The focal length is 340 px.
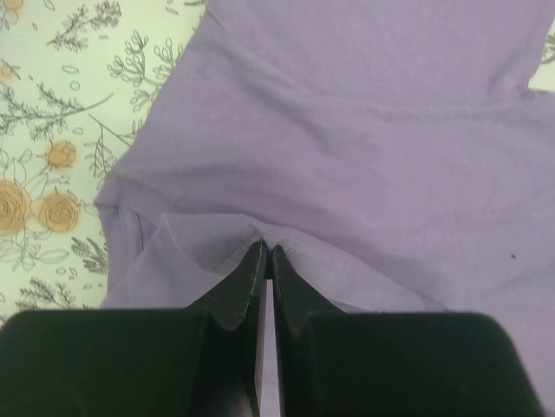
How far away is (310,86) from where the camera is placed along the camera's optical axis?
0.737 feet

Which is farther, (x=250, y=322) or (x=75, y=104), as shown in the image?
(x=75, y=104)

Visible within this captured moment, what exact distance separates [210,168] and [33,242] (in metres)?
0.133

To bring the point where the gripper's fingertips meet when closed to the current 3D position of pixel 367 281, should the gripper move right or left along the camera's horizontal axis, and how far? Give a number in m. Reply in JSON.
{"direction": "right", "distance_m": 0.065}

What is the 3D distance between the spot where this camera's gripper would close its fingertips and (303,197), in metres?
0.086

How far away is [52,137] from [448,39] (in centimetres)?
27.5

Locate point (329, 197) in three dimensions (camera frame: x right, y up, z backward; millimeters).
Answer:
(39, 9, -227)

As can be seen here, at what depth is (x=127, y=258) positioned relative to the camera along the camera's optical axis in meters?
0.226

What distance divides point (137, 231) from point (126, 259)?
0.020m

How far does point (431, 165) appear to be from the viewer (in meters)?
0.226

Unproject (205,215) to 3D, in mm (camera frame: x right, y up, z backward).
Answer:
(-41, -2, -215)

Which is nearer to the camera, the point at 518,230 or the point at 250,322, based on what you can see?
the point at 250,322

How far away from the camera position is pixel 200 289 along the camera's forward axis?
0.202 metres

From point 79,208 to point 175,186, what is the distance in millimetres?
70

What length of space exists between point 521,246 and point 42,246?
0.327 m

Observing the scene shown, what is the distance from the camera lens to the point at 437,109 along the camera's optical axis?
8.87 inches

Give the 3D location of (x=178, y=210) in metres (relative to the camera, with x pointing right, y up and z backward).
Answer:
(-0.061, 0.001, -0.226)

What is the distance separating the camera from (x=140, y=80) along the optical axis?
0.227m

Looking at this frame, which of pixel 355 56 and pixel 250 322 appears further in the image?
pixel 355 56

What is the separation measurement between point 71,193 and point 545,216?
0.322 meters

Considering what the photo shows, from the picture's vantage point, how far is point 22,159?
0.755 feet

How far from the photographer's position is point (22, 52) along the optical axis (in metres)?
0.229

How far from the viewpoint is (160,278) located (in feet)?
0.697

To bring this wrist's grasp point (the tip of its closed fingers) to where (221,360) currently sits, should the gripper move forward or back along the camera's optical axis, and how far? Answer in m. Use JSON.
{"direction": "back", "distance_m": 0.104}

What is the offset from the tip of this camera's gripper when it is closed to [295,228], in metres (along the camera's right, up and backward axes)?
(0.018, 0.007, -0.079)
